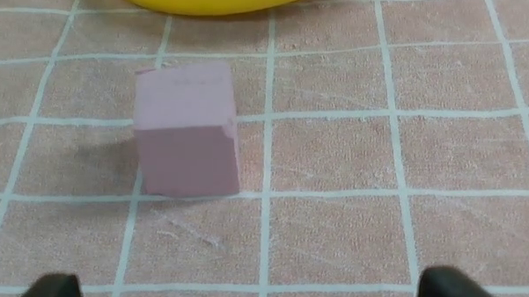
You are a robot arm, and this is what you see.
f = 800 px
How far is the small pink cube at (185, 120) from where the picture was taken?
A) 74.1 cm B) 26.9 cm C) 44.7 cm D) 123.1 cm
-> B
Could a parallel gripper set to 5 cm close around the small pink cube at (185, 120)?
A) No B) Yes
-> B
